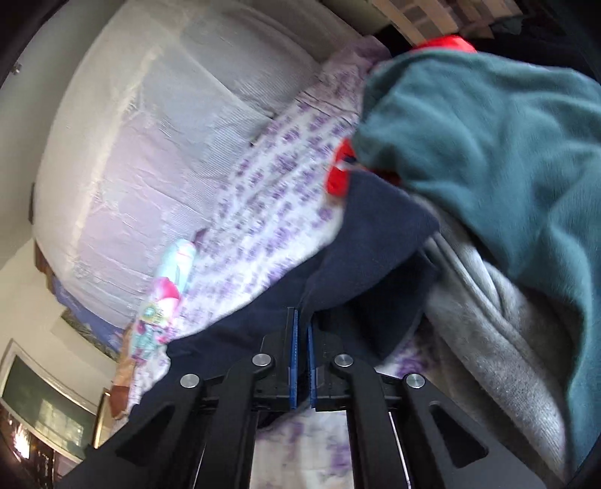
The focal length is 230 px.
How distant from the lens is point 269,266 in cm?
35.8

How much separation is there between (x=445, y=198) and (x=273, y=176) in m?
0.558

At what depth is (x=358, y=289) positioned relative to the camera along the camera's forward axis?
0.106 m

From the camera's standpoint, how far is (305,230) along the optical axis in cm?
33.9

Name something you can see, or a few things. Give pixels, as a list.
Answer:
- navy cloth [360, 263]

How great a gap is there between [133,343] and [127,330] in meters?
0.398

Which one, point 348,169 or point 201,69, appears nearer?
point 348,169

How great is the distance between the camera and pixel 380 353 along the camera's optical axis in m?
0.126

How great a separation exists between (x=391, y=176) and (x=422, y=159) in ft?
0.157

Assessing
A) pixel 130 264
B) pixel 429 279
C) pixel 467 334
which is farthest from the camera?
pixel 130 264

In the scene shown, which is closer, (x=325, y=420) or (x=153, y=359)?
(x=325, y=420)

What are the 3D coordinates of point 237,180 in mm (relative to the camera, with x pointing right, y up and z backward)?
(-205, 241, -691)

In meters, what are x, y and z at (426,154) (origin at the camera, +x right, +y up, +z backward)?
(0.078, 0.064, -0.119)

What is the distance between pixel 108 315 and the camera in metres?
1.044

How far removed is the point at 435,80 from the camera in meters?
0.124

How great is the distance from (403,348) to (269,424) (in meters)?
0.134

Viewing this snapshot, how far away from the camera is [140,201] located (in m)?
0.780

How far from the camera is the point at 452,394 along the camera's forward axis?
3.42 inches
